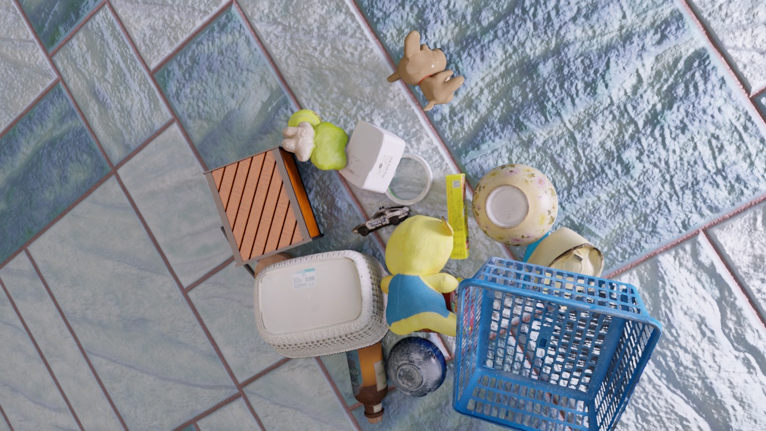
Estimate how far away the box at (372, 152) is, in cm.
98.3
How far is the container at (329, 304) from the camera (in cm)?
98.2
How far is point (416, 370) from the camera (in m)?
0.984
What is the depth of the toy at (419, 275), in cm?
92.2
